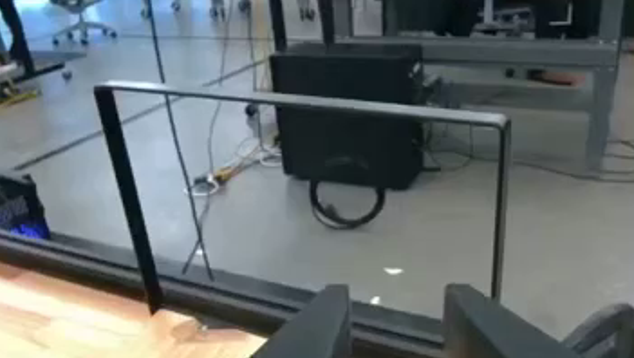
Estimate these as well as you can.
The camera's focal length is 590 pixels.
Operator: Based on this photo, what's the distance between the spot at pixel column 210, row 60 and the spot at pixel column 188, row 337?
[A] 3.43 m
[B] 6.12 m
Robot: A
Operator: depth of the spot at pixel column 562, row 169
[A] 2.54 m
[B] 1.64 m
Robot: A
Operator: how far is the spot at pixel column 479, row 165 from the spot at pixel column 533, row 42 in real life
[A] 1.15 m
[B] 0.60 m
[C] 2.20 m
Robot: B
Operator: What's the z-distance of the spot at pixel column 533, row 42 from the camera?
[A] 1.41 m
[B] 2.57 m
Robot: B
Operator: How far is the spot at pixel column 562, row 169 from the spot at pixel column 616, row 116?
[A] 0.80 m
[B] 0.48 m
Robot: A
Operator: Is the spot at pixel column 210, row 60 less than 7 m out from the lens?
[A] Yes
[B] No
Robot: A
